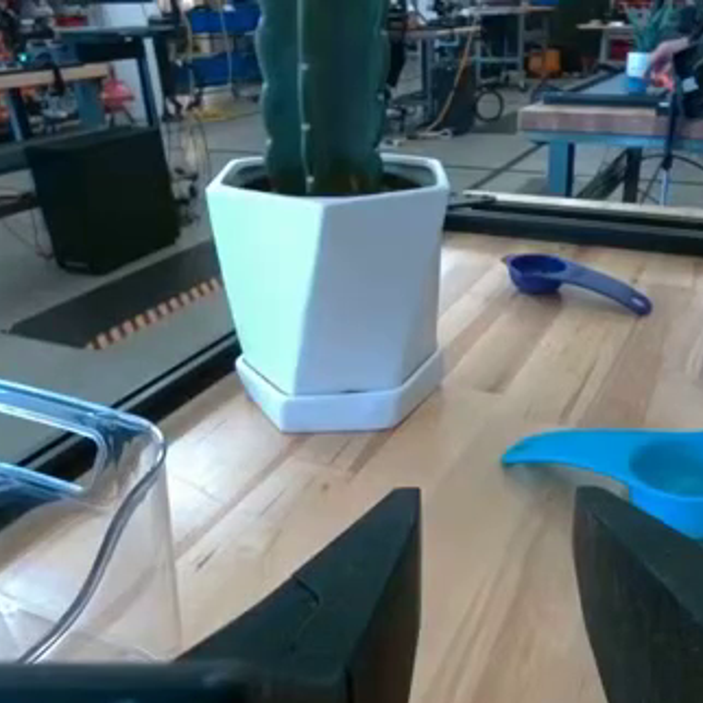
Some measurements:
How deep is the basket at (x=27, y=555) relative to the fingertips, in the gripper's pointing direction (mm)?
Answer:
187 mm
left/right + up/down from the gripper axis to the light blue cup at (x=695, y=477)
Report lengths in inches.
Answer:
4.6 in right, 4.0 in down
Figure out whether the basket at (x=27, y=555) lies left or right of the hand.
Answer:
left
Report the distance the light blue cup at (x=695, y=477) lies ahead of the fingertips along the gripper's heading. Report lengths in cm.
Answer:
22.4 cm
